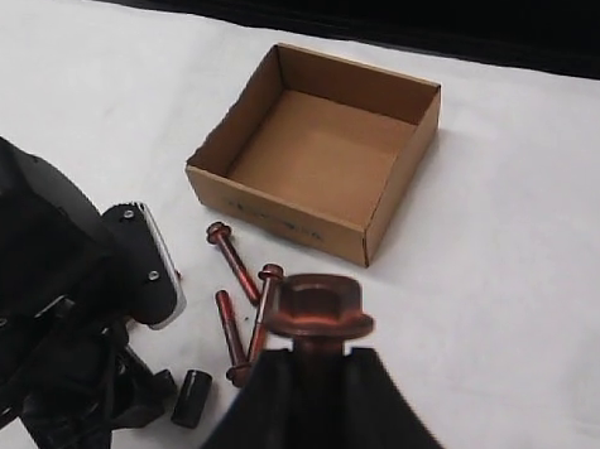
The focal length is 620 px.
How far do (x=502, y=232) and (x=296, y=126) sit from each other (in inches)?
7.59

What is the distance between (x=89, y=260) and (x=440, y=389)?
0.818 ft

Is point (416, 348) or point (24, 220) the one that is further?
point (416, 348)

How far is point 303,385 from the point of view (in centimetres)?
9.9

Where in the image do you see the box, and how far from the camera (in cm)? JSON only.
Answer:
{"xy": [283, 218], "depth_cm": 44.9}

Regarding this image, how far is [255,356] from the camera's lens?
426 millimetres

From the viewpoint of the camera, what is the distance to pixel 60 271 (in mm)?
253

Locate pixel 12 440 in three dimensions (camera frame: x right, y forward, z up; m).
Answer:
(-0.191, 0.424, -0.143)

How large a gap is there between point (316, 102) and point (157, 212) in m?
0.168

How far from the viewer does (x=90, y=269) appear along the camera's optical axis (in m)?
0.263

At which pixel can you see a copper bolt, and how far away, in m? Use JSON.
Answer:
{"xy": [318, 312], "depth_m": 0.107}

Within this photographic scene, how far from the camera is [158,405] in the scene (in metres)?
0.393

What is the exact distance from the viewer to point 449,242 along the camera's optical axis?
1.512 feet

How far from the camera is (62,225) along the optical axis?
0.240m

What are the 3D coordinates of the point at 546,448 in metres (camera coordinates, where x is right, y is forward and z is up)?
(0.149, 0.381, -0.136)

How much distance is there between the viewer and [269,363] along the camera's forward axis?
0.327 ft

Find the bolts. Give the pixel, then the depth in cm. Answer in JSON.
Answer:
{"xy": [235, 264], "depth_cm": 45.7}

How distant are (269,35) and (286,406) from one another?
554 millimetres

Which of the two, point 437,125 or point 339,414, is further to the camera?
point 437,125

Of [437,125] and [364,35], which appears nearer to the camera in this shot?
[437,125]
